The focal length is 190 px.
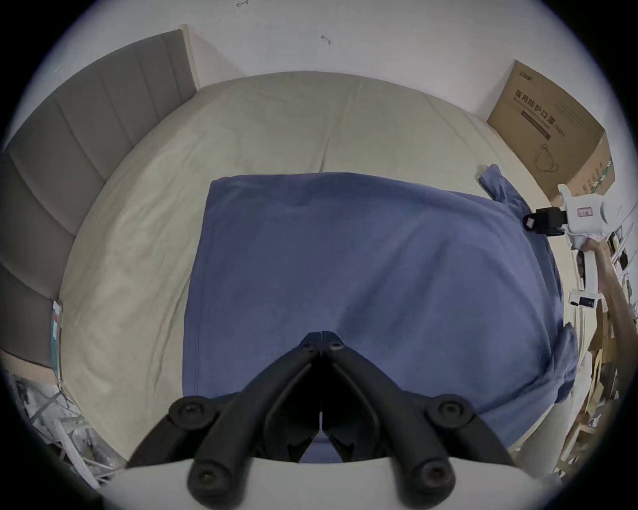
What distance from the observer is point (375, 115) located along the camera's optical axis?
1.100 ft

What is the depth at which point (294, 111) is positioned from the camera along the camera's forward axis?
0.321 m

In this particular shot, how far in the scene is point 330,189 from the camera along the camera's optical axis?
21.2cm

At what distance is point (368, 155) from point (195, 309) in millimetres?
300

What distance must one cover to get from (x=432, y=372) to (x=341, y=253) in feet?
0.476

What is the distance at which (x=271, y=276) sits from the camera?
17.0cm

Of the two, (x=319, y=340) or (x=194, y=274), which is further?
(x=194, y=274)

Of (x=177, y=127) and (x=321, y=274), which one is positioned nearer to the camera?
(x=321, y=274)

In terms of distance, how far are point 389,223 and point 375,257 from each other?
4.7 centimetres

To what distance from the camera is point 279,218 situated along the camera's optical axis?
19.7cm

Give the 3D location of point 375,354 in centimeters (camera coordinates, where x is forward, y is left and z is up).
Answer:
(14.3, -4.8, -8.5)

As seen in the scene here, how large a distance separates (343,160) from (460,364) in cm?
28.9

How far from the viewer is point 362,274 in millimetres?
174

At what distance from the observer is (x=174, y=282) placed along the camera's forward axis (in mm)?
159

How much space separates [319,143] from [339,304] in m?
0.241

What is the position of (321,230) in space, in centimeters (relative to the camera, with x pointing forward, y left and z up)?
(19.1, -0.2, 2.6)

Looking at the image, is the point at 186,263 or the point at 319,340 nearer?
the point at 319,340

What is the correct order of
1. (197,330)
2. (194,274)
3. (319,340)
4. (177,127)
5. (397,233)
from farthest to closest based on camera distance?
(177,127), (397,233), (194,274), (197,330), (319,340)

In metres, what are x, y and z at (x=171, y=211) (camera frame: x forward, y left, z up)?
(0.198, 0.197, 0.060)

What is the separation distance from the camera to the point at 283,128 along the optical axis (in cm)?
28.4

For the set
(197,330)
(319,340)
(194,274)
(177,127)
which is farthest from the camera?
(177,127)

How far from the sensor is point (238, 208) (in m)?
0.201

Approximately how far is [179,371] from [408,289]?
0.771ft
